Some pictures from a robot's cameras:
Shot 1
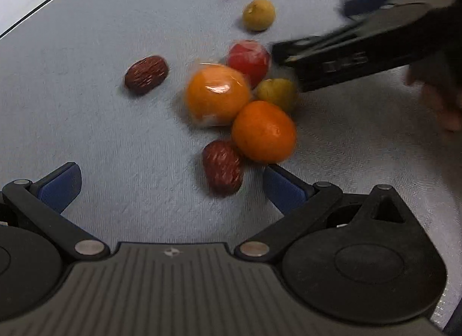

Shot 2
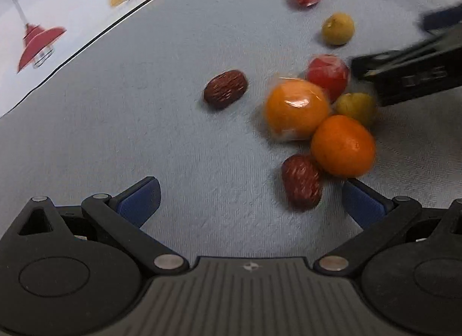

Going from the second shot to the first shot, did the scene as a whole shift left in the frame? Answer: Yes
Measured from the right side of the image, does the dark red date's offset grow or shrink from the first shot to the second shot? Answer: Shrink
